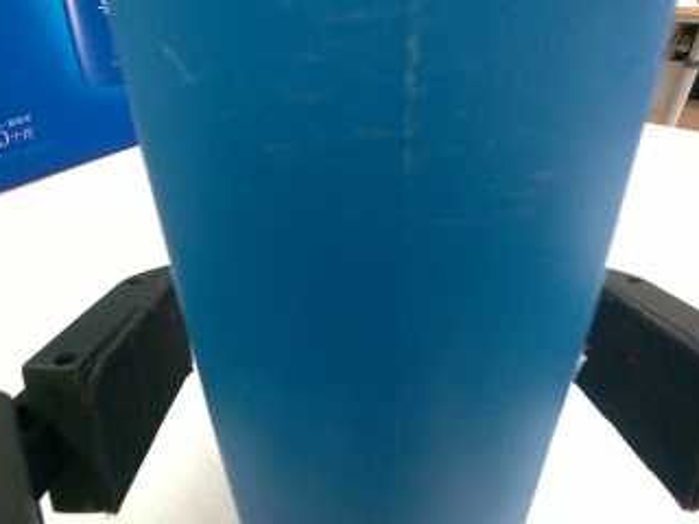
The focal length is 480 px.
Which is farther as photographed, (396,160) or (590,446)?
(590,446)

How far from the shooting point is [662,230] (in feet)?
0.80

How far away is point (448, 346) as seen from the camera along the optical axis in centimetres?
5.1

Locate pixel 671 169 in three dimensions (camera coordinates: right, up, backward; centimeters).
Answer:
(20.1, 5.8, -30.1)

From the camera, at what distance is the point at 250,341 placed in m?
0.06

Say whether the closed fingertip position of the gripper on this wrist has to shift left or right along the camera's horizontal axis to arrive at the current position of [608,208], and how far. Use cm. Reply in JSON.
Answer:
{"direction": "right", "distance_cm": 2.3}

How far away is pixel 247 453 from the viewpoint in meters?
0.07

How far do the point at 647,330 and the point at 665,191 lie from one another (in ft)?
0.82

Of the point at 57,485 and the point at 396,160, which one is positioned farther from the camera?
the point at 57,485

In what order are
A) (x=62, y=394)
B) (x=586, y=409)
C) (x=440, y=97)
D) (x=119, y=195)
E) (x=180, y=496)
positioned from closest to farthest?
1. (x=440, y=97)
2. (x=62, y=394)
3. (x=180, y=496)
4. (x=586, y=409)
5. (x=119, y=195)

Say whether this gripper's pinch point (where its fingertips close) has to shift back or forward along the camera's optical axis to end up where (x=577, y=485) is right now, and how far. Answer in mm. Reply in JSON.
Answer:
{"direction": "forward", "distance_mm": 23}

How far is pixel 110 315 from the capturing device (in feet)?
0.24

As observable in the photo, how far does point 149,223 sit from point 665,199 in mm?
288

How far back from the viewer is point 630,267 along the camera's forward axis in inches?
8.62

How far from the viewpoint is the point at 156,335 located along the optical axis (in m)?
0.08

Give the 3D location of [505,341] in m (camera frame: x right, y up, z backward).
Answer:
(0.017, -0.009, -0.054)

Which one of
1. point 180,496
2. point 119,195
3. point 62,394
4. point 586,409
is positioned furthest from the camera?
point 119,195

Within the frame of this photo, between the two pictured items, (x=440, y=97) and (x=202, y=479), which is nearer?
(x=440, y=97)

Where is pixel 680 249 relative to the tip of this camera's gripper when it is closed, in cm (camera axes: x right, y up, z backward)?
(15.2, 1.2, -11.6)

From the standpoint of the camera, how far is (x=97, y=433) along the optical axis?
6.1cm

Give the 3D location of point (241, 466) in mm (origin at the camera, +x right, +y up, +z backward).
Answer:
(-16, -31, -72)

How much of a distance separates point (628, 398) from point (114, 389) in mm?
80

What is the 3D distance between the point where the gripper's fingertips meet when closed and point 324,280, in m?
0.07

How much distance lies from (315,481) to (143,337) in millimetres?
34

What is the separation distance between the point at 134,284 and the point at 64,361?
24 millimetres

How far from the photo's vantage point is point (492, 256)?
47 millimetres

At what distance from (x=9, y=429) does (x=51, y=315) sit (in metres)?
0.17
